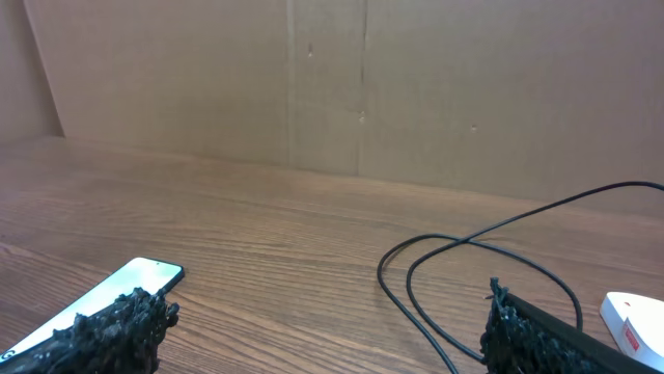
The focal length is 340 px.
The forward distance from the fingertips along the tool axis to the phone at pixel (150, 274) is 233 millimetres.
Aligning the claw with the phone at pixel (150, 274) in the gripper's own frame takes 205 millimetres left and 181 millimetres down.
